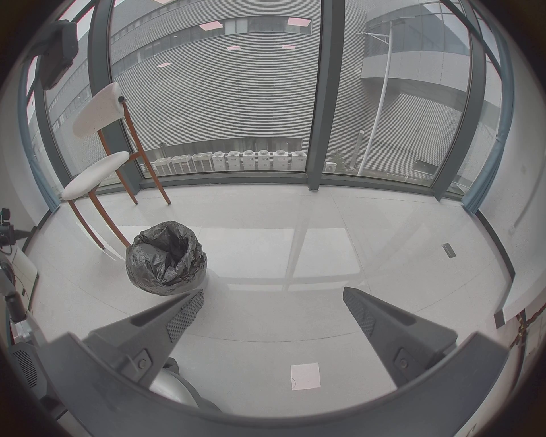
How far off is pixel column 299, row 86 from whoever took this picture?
About 66.8 centimetres.
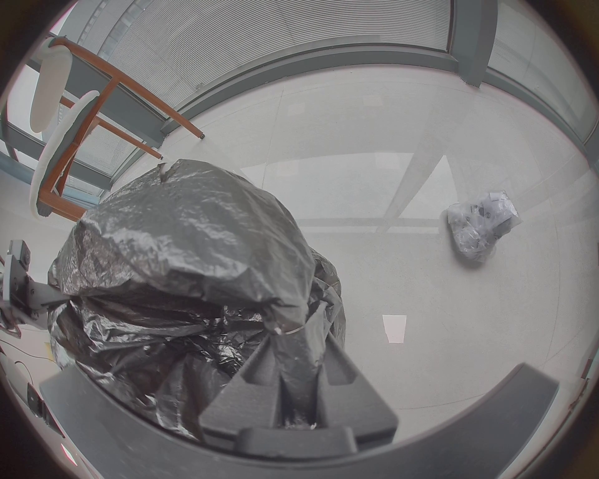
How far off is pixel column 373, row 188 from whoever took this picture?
About 26.5 centimetres.
